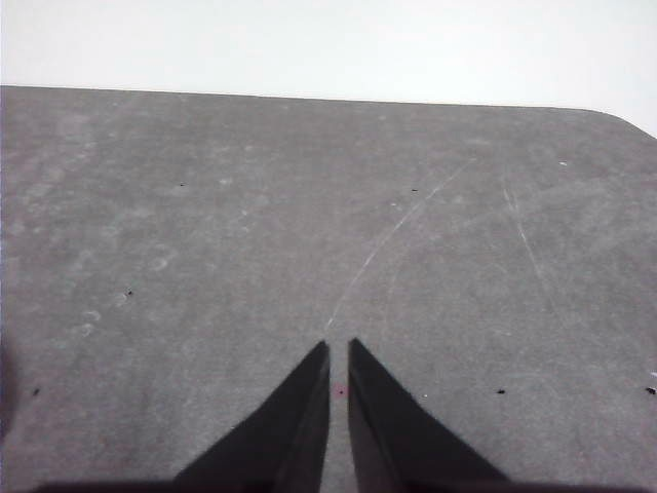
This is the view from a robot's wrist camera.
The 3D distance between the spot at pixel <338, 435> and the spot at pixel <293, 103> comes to 53.2 centimeters.
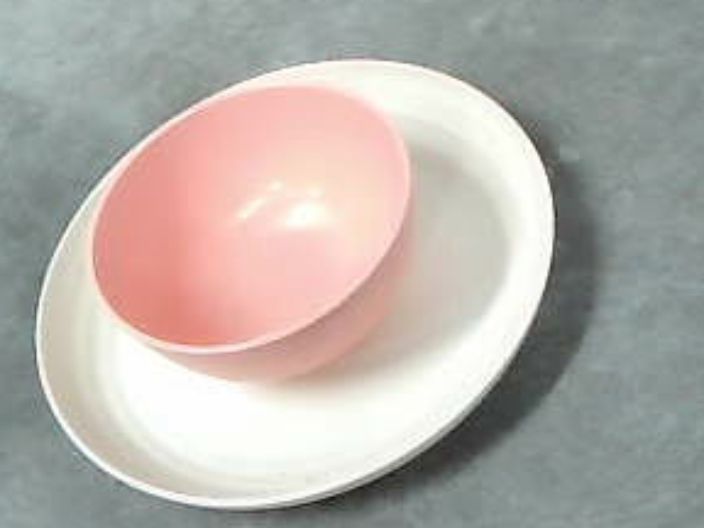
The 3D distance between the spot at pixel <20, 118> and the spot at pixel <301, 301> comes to 22.0 centimeters.
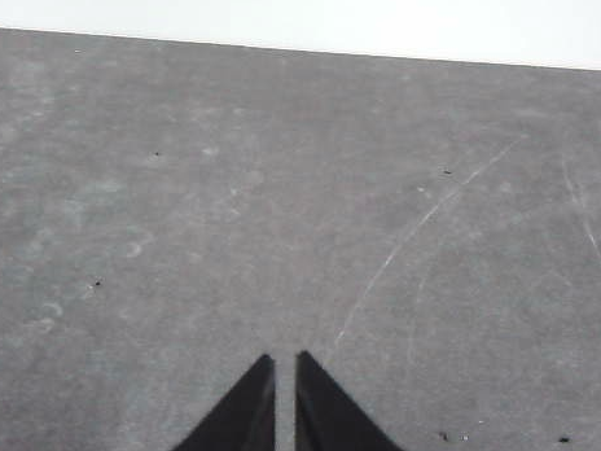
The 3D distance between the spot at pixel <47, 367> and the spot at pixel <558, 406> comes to 23.7 centimeters.
